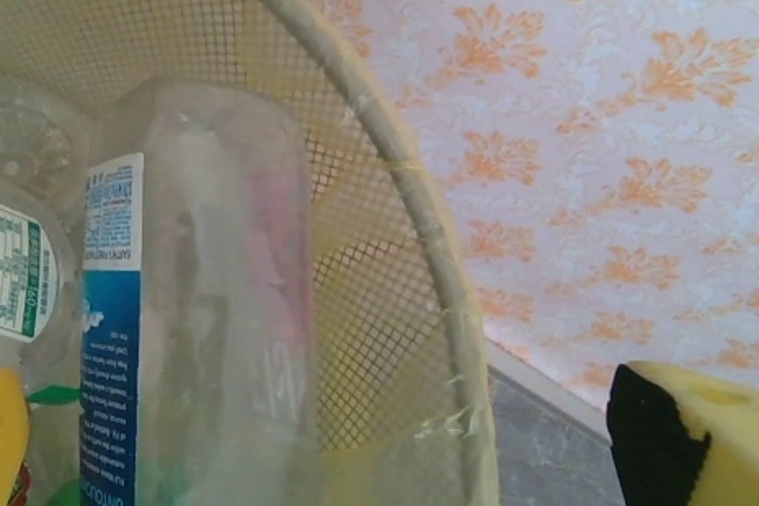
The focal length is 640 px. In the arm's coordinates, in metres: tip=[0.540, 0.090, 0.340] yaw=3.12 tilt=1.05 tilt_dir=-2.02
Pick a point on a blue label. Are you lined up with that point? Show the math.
Blue label: at (110, 395)
Where the gripper would land if lowered straight down: (134, 426)
Offset right in the image ≈ -0.003 m
Offset up in the image ≈ 0.007 m
Image right, in the arm's axes = (cos(yaw), sin(yaw)) = (cos(3.12), sin(3.12)) = (-1.000, 0.022)
Image up, in the arm's axes = (-sin(yaw), cos(yaw)) = (-0.022, -1.000)
Move = offset right * image right + offset up * image up = -0.003 * (-1.000, 0.022) + 0.007 * (-0.022, -1.000) = (0.003, -0.007) m
Target = tip + move = (0.540, 0.090) + (0.003, -0.007) = (0.543, 0.083) m
Length of the move = sqrt(0.003^2 + (-0.007)^2) = 0.008 m
Lined up (within 0.02 m)? 0.008 < 0.02, so yes
